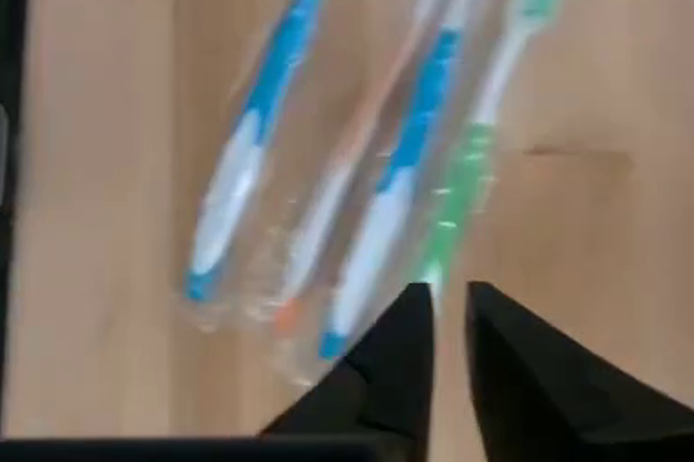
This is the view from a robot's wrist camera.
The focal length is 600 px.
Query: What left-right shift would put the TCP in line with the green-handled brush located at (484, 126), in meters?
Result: right: 0.017 m
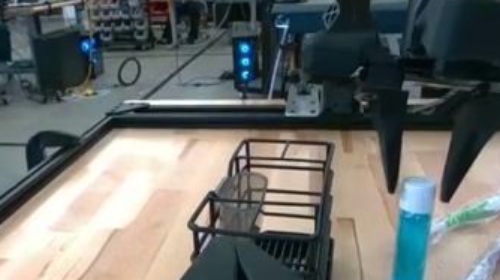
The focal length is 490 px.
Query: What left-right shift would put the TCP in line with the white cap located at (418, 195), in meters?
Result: right: 0.160 m
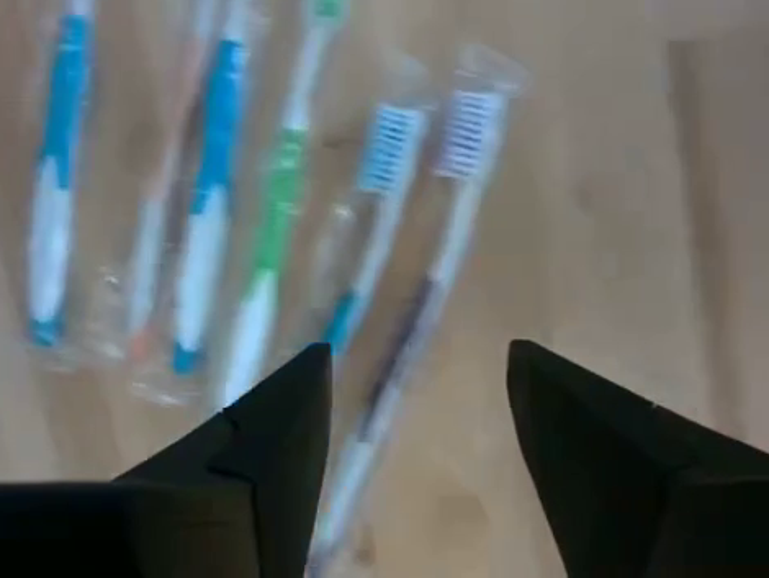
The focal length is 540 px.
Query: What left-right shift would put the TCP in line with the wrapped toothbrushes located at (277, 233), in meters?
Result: left: 0.048 m
